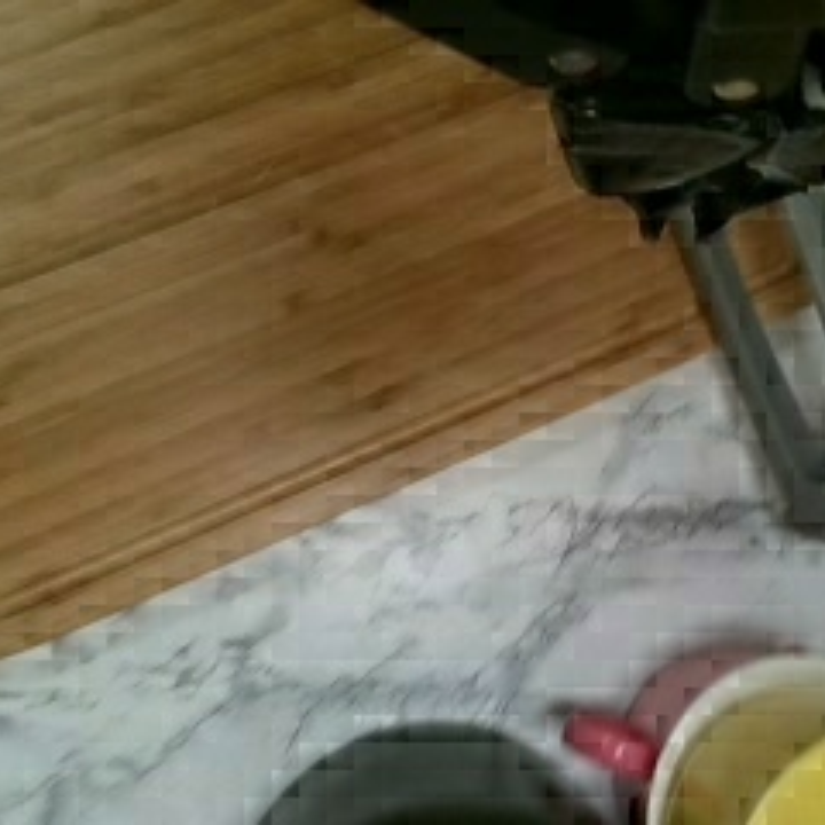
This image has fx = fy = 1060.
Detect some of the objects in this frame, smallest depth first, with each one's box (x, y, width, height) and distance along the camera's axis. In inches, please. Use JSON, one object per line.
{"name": "black round container", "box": [261, 722, 337, 103], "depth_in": 14.5}
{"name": "red mug", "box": [564, 636, 237, 186], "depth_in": 15.6}

